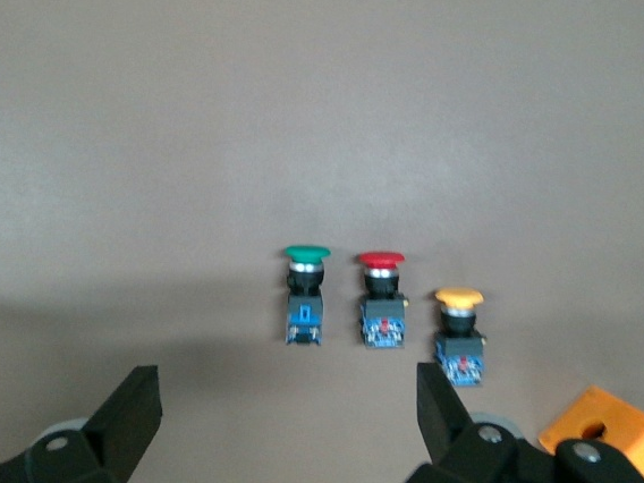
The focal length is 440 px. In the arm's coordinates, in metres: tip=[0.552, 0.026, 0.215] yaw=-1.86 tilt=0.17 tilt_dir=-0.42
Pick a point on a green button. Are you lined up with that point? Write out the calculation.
Green button: pixel (307, 291)
Where the gripper would land: (296, 300)
Gap right in the picture ≈ 0.010 m
Gap up in the picture ≈ 0.006 m
Picture right, in the arm's axes = (cos(yaw), sin(yaw)) = (cos(-1.86), sin(-1.86)) = (-0.285, -0.958)
Picture up, in the arm's axes = (-sin(yaw), cos(yaw)) = (0.958, -0.285)
Move = gap right × picture right + gap up × picture up = 0.010 × (-0.285, -0.958) + 0.006 × (0.958, -0.285) = (0.003, -0.011) m
Goal = tip + move = (0.552, 0.026) + (0.003, -0.011) = (0.555, 0.015) m
Distance to move = √(0.003² + (-0.011)²) = 0.011 m
Lined up (within 0.02 m)? 0.011 < 0.02, so yes
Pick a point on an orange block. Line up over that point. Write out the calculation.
Orange block: pixel (609, 432)
Where the gripper would land: (296, 300)
Gap right in the picture ≈ 0.245 m
Gap up in the picture ≈ -0.108 m
Picture right, in the arm's axes = (cos(yaw), sin(yaw)) = (cos(-1.86), sin(-1.86)) = (-0.285, -0.958)
Picture up, in the arm's axes = (-sin(yaw), cos(yaw)) = (0.958, -0.285)
Move = gap right × picture right + gap up × picture up = 0.245 × (-0.285, -0.958) + (-0.108) × (0.958, -0.285) = (-0.173, -0.204) m
Goal = tip + move = (0.552, 0.026) + (-0.173, -0.204) = (0.379, -0.178) m
Distance to move = √((-0.173)² + (-0.204)²) = 0.267 m
Lined up before moving (within 0.02 m)? 0.267 ≥ 0.02, so no
